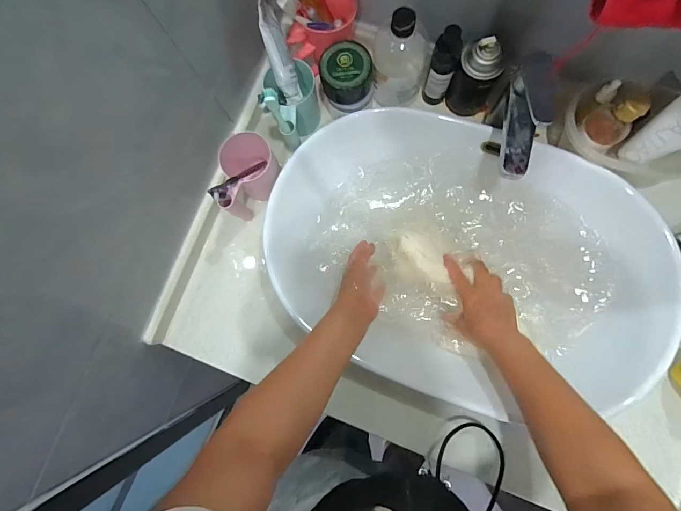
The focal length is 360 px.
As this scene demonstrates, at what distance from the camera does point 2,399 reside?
0.368m

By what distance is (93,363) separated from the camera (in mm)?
470

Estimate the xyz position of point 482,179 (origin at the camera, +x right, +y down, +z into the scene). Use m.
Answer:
(0.225, -0.121, 0.576)

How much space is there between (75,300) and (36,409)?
5.25 inches

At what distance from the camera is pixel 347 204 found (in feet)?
1.982

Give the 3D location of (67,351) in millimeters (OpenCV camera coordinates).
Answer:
(-321, 113, 426)

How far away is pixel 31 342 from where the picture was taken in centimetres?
37.7

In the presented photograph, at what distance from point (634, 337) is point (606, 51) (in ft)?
1.325

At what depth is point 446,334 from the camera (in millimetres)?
569

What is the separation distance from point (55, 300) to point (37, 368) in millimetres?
83

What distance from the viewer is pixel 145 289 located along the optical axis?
1.712 feet

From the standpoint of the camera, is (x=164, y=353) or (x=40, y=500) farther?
(x=164, y=353)

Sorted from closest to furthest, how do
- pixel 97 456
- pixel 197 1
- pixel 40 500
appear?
pixel 197 1, pixel 40 500, pixel 97 456

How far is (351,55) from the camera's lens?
51.5 centimetres

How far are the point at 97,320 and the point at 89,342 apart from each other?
0.093 ft

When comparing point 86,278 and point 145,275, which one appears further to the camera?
point 145,275

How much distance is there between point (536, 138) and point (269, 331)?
532 millimetres

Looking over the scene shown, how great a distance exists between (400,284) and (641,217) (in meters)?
0.347

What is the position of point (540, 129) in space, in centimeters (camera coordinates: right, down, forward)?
(32.6, -20.5, 59.2)

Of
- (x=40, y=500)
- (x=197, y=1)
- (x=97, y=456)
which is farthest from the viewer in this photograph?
(x=97, y=456)

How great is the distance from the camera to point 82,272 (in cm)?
40.9

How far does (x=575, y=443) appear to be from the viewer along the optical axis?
345 millimetres

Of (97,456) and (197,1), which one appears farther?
(97,456)
